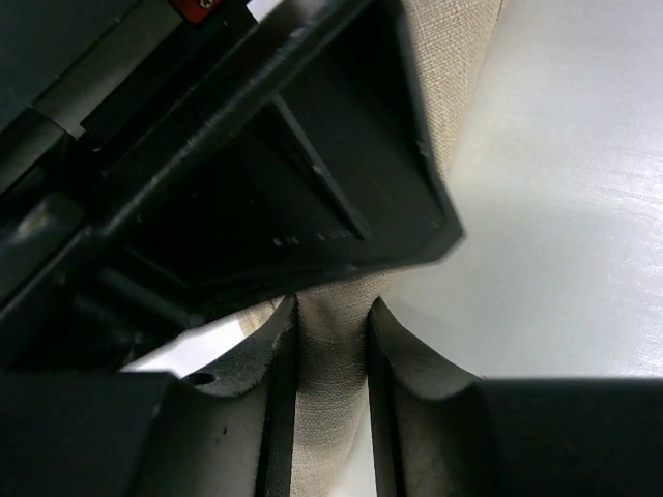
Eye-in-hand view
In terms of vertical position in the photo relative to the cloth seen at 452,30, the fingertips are further down.
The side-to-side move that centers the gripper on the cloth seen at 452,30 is 34 mm right.
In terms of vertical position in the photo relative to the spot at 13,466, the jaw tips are further up.
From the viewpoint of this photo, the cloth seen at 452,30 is 112 mm away.
